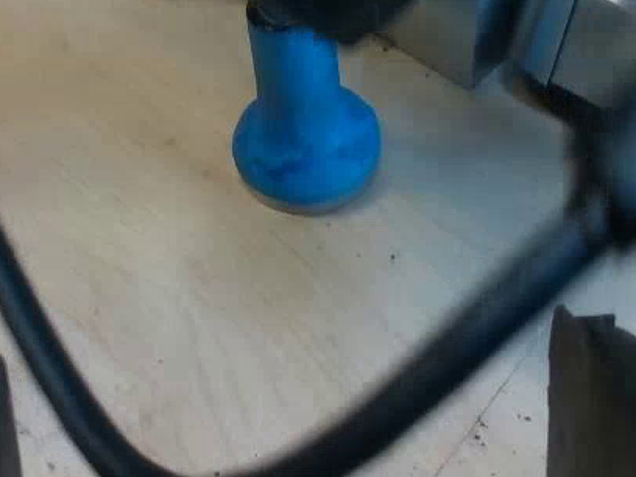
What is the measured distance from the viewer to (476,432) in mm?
270

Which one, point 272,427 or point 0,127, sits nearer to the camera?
point 272,427

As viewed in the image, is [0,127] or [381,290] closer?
[381,290]

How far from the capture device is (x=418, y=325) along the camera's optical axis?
0.956ft

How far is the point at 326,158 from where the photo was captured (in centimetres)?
30.8

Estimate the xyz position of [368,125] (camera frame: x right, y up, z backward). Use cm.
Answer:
(1.7, 3.8, -31.6)

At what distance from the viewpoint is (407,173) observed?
1.071ft

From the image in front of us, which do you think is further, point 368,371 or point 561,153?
point 561,153

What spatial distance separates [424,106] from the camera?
1.129 ft

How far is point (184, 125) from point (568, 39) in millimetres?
136

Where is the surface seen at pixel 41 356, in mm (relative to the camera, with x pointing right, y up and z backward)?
(-85, -36, -292)

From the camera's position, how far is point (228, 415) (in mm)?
277

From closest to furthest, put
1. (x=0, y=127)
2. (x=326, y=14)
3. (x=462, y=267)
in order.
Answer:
(x=326, y=14), (x=462, y=267), (x=0, y=127)

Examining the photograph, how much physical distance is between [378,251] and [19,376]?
118 millimetres

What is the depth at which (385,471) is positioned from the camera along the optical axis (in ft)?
0.87

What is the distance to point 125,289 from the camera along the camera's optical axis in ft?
1.00

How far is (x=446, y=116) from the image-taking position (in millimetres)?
341

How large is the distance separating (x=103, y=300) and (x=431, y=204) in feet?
0.37

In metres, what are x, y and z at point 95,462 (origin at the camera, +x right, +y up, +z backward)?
(-0.063, -0.063, -0.269)

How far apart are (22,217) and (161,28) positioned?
10.2 centimetres

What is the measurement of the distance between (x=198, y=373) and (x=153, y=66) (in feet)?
0.45

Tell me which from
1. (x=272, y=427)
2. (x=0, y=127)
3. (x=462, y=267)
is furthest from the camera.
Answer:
(x=0, y=127)

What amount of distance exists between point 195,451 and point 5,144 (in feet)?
0.48
